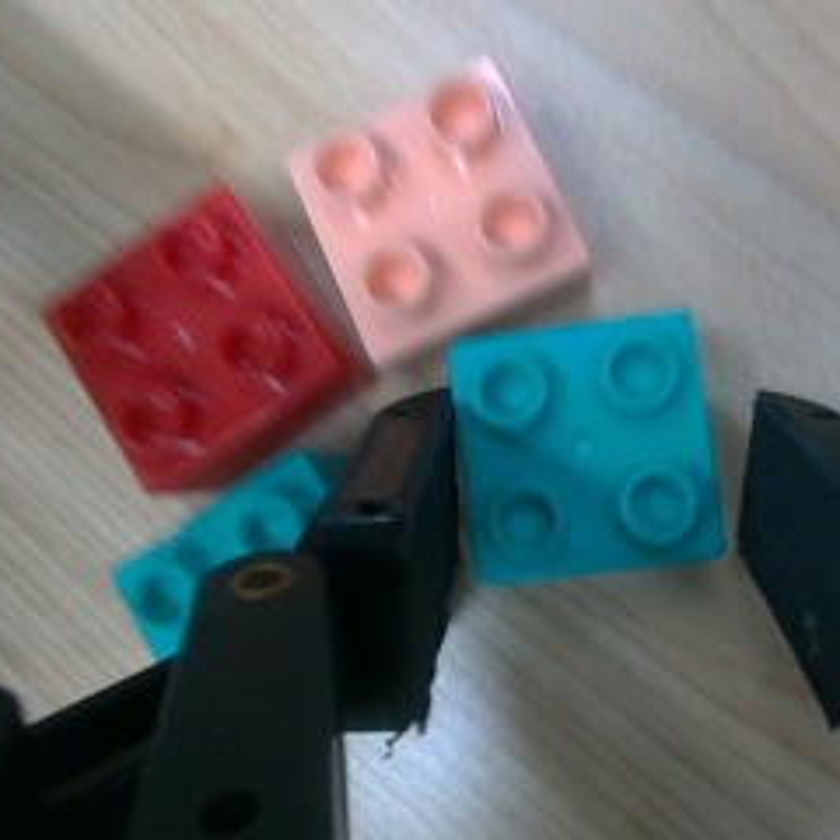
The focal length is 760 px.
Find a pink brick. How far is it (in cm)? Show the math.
Pixel: (449, 236)
Opposite edges: (329, 262), (545, 161)
Apparent size = √((545 − 329)² + (262 − 161)²) = 238 px
True size ≈ 3.2 cm
Distance = focal length × true size / apparent size = 760 × 3.2 / 238 = 10.2 cm
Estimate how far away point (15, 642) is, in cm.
12.2
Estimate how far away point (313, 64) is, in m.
0.12
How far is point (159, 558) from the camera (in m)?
0.08
